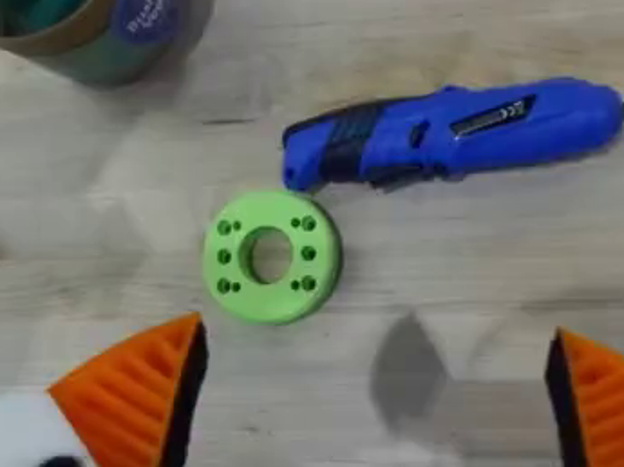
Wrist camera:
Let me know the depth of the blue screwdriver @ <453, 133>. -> ~38.4 cm.
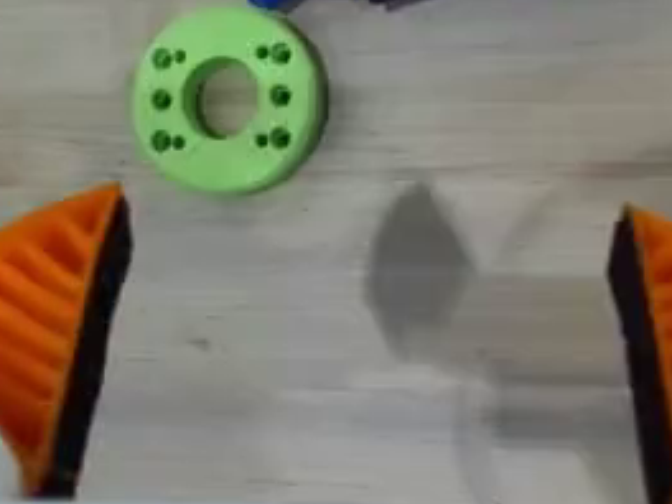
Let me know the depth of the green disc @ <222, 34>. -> ~42.6 cm.
